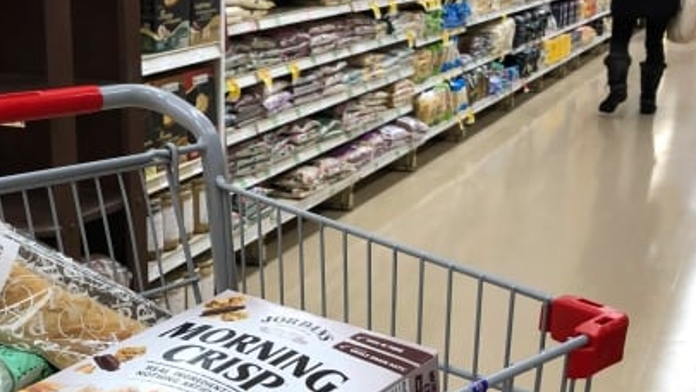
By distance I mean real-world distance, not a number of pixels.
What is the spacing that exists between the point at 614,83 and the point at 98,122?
5.62 m

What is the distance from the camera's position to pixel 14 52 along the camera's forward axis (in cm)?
303

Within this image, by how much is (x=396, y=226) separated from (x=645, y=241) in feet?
3.40

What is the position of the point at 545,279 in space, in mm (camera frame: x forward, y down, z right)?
(4102, 310, 724)

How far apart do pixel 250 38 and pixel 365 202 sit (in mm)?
1230

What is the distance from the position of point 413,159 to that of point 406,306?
242cm

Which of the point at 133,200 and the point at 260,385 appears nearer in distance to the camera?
the point at 260,385

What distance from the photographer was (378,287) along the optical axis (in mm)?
3875

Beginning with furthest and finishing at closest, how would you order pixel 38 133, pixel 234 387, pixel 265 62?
pixel 265 62 > pixel 38 133 > pixel 234 387

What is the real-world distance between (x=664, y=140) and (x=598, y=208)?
201 centimetres

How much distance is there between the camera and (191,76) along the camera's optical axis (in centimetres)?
350

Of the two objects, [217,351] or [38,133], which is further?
[38,133]

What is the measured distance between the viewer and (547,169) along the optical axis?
6102 mm

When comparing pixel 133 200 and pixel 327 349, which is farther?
pixel 133 200

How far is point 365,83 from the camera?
5406 millimetres

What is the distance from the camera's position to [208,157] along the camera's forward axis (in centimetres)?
146

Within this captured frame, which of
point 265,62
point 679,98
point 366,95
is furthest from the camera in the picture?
point 679,98

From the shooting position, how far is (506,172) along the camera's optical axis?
600cm

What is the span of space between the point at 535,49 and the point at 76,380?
315 inches

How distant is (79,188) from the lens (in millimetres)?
2804

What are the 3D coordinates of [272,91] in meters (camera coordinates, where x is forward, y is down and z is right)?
(4.53, -0.43, -0.32)

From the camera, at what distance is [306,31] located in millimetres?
4815

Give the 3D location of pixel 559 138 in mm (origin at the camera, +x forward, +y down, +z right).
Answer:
(7081, -357, 1321)
